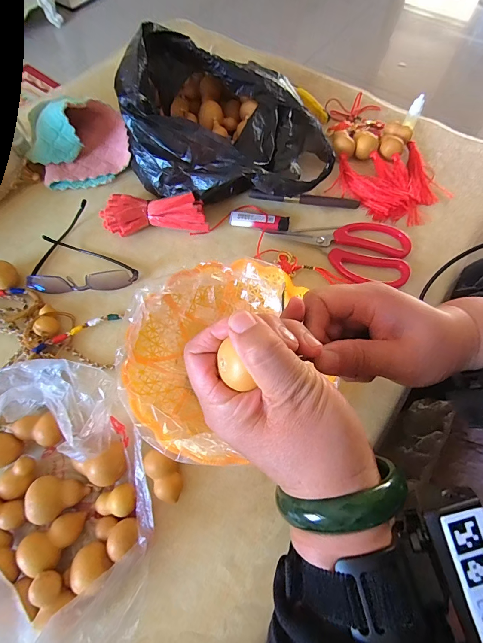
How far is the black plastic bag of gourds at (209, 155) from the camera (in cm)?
43.3
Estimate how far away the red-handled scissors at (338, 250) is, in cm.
42.4
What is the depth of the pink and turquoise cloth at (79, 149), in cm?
45.7
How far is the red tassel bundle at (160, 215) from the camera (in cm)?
43.3
